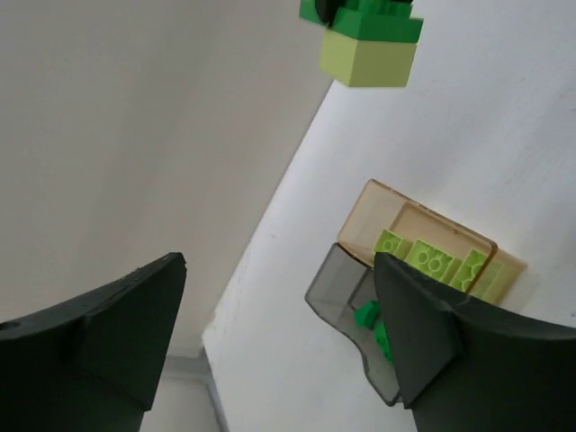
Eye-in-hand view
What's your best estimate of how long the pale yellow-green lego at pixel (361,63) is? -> 1.7 in
